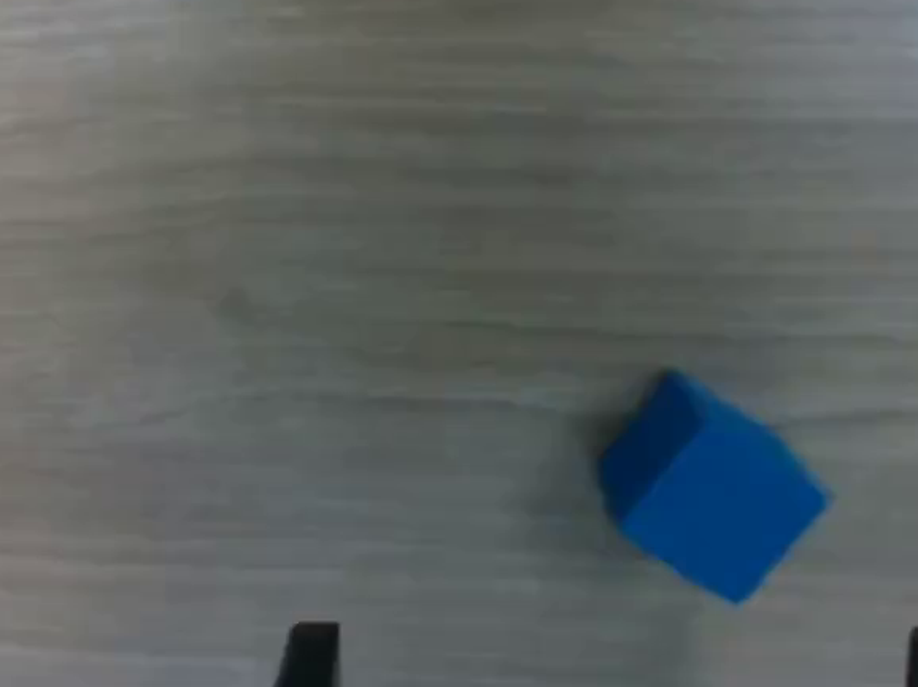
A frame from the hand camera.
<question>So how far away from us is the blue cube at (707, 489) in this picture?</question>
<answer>It's roughly 15.9 centimetres from the lens.</answer>
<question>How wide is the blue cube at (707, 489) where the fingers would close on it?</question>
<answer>3.4 centimetres, roughly.</answer>
